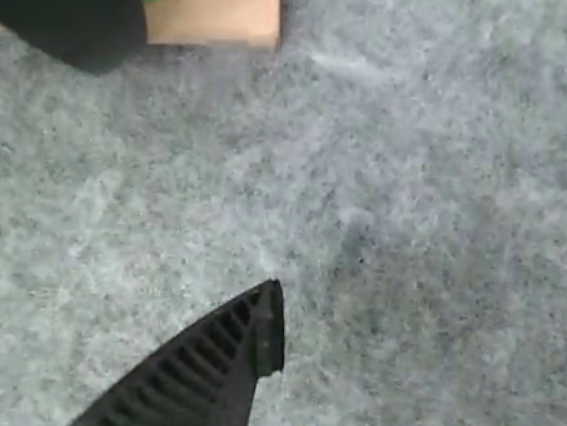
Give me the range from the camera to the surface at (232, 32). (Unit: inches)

5.8 inches.

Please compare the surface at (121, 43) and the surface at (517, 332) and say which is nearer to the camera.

The surface at (121, 43).

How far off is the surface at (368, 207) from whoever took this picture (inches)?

6.0 inches.

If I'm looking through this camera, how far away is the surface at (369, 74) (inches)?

6.0 inches.

